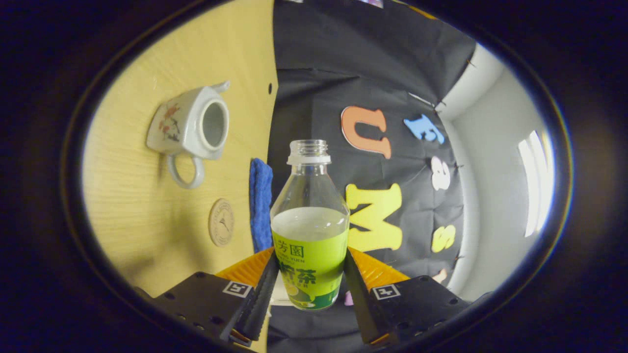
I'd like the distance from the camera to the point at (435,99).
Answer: That's 98.3 cm.
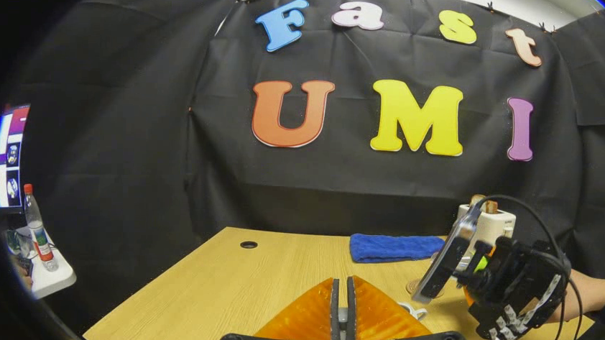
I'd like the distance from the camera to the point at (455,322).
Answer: That's 25.3 cm.
